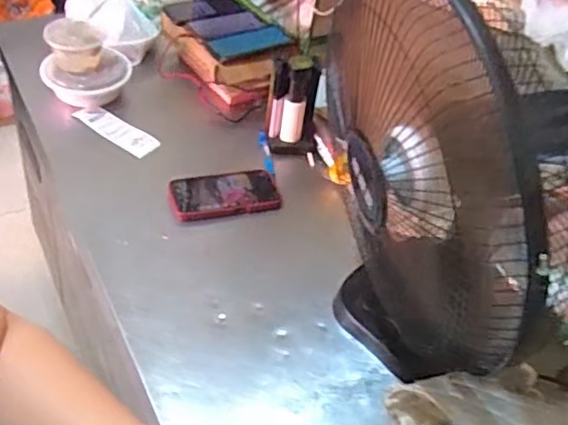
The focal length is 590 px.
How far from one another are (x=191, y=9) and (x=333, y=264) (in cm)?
59.2

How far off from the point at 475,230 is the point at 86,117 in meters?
0.714

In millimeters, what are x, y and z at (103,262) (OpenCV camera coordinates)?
(-248, 69, 788)

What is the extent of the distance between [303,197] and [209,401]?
0.367 meters

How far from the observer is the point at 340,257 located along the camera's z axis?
0.855m

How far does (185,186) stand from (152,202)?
0.059m

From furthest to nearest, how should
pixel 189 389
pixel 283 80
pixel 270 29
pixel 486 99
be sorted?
1. pixel 270 29
2. pixel 283 80
3. pixel 189 389
4. pixel 486 99

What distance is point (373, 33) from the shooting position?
1.649ft

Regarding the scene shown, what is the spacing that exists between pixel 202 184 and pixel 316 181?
0.189 meters

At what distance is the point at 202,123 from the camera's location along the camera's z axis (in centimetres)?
102.8

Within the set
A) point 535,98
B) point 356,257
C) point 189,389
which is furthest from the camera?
point 356,257

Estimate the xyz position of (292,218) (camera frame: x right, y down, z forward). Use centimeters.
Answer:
(1.1, 0.9, 90.2)

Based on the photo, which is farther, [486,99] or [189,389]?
[189,389]

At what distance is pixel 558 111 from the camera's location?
0.575m

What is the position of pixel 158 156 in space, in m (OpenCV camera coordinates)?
(-0.210, -0.093, 0.962)

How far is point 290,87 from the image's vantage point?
0.942 meters

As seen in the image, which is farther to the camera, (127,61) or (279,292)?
(127,61)

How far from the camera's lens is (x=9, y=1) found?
1.714 meters

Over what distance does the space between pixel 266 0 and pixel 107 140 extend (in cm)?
48.0

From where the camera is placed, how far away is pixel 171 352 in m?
0.718

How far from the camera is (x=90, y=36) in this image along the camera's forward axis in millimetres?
978

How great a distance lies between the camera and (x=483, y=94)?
0.419 m

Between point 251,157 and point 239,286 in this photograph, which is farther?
point 251,157
